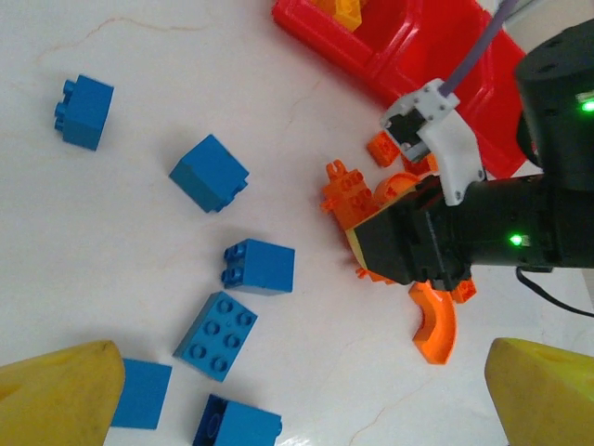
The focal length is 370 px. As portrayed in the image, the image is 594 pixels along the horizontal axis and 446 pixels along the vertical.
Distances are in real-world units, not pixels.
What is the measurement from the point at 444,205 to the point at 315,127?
0.16 m

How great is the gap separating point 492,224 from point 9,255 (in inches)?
10.84

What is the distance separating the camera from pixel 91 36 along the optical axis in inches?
9.95

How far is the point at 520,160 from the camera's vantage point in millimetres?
458

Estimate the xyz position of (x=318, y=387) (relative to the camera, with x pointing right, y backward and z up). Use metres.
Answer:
(0.016, -0.281, -0.128)

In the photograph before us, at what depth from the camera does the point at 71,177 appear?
0.22 m

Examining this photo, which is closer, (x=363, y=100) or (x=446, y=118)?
(x=446, y=118)

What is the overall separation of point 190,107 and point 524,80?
22.2 centimetres

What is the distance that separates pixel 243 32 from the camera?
331mm

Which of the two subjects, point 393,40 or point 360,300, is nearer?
point 360,300

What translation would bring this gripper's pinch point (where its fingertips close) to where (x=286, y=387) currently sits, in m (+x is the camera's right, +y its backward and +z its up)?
(-0.010, -0.173, -0.086)

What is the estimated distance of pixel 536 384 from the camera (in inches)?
2.91

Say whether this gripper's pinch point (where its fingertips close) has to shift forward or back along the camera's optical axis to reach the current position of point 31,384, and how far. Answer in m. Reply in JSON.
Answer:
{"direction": "back", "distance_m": 0.024}

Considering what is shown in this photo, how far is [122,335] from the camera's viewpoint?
217 millimetres

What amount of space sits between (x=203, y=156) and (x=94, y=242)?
0.283 ft

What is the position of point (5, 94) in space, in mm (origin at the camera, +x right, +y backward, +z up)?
(-174, -215, 76)

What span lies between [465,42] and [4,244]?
50.2cm

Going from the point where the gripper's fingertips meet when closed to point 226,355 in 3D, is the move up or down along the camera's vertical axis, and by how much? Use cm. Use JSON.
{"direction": "down", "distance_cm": 4.9}

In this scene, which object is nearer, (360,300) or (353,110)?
(360,300)

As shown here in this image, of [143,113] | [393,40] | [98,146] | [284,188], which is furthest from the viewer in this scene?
[393,40]

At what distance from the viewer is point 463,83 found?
421mm

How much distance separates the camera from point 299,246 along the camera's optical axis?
0.30m

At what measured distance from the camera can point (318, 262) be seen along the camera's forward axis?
31.1cm

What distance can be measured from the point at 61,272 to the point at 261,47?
252 mm

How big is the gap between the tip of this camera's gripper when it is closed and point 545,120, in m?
0.15

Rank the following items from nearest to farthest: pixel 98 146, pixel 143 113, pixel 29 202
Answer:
pixel 29 202
pixel 98 146
pixel 143 113

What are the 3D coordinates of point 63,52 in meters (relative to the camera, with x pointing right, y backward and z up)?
(-0.156, -0.240, 0.113)
